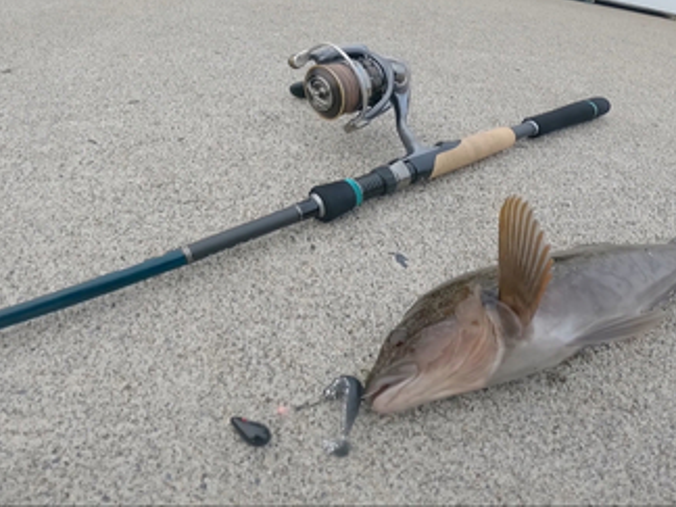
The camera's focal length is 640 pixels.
Operator: gripper aperture needed for the spinning reel at 355,88? Report lengths in centimetres.
Robot: about 6.5 cm
Operator: What's the camera depth reading for the spinning reel at 355,88? Report lengths in centimetres.
Robot: about 49.9 cm
